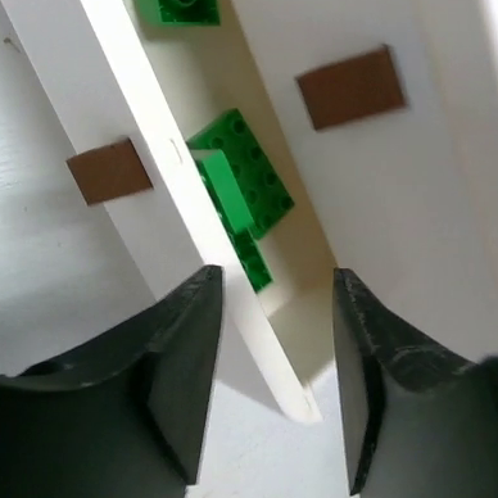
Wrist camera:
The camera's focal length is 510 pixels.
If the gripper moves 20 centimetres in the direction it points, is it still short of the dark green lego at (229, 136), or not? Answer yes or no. No
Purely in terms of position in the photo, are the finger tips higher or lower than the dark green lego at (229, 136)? Lower
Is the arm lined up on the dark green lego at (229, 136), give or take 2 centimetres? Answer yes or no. No
